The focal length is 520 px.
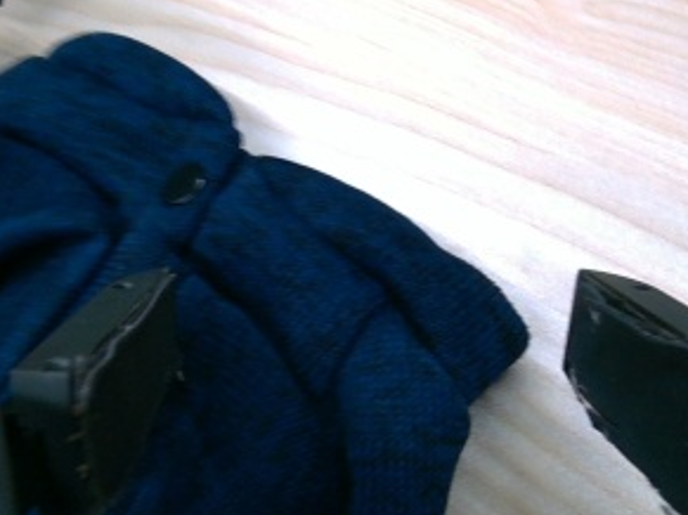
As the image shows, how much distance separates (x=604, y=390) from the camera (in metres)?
0.082

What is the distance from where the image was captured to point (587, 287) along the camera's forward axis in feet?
0.280

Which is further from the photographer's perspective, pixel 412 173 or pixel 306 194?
pixel 412 173

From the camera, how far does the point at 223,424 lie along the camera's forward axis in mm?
94

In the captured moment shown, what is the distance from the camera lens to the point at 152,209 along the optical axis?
114 millimetres

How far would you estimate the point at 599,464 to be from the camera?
11.4 centimetres

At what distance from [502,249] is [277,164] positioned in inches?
2.42

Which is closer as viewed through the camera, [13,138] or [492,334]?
[492,334]

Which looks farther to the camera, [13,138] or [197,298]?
[13,138]

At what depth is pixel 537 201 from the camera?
0.454 ft

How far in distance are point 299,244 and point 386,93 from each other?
0.069 m

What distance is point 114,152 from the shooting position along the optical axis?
0.130 m

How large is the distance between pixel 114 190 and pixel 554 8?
5.57 inches

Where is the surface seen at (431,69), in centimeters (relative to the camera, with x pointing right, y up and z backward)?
(2.7, 5.7, -15.8)

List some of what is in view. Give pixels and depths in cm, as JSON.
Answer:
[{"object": "dark button", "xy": [185, 183], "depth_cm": 12.5}, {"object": "garment", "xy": [358, 301], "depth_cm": 9.8}]

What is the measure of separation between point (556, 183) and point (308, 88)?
0.079m

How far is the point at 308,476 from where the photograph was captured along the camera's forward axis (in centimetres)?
9.6

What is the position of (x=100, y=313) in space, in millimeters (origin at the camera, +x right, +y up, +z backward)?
(-35, -8, -72)
